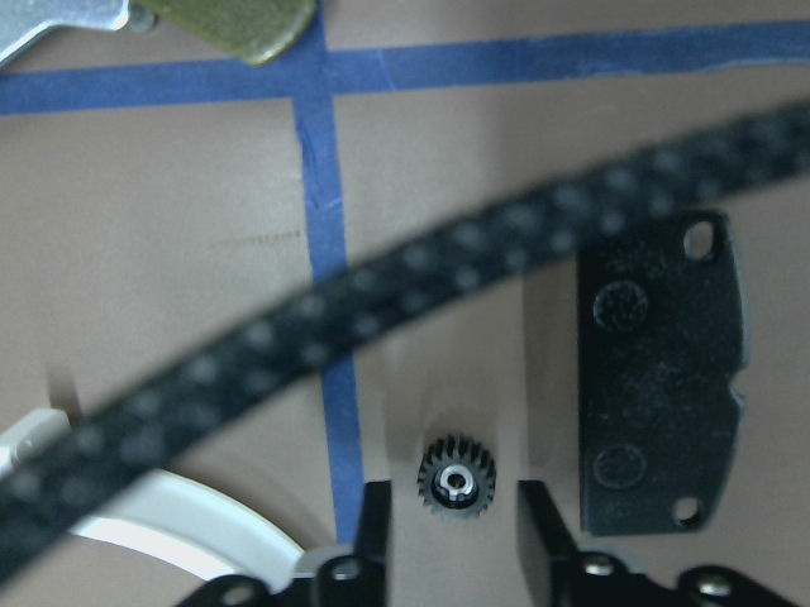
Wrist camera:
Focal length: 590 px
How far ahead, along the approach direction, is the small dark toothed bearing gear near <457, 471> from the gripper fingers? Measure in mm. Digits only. 6
